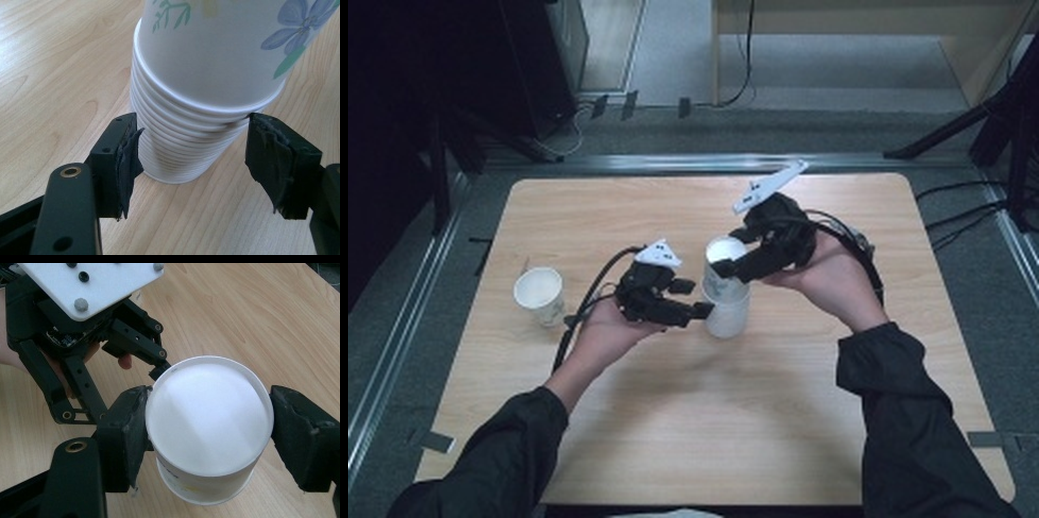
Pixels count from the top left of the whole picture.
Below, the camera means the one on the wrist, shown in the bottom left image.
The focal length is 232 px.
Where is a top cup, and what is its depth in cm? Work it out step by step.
Location: (209, 417)
Opposite edges: (147, 399), (260, 455)
Apparent span = √((260 - 147)² + (455 - 399)²) = 126 px
Actual span ≈ 4.7 cm
Distance from the camera = focal length · actual span / apparent span = 232 · 4.7 / 126 = 8.7 cm
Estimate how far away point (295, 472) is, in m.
0.08
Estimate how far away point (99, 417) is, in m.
0.15
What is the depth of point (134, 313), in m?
0.18
